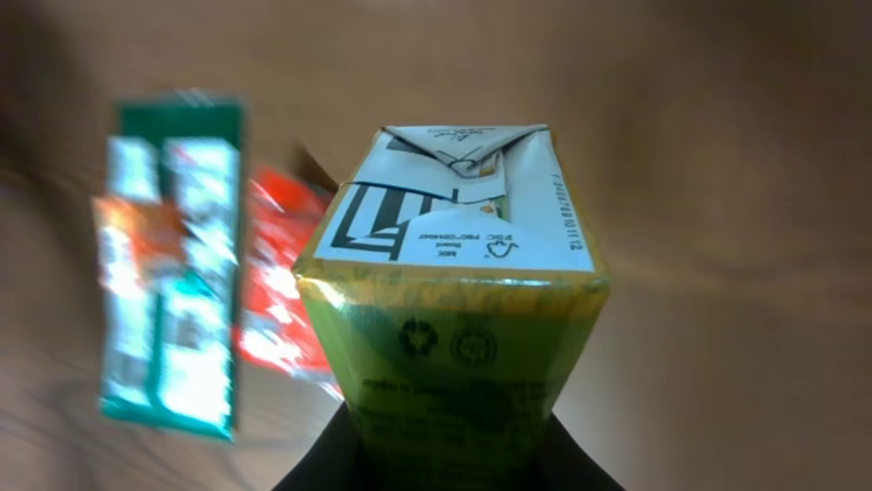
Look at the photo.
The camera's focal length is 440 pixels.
[request] In this picture, how far from the camera is the carton at x=453, y=274? Roughly is fine.
[reply] 5 cm.
[request] Please tell me the depth of the packet at x=173, y=147 as seen from the camera. Roughly is fine.
[reply] 39 cm.
[request] Next: overall length of the packet at x=173, y=147. Roughly is fine.
[reply] 30 cm.
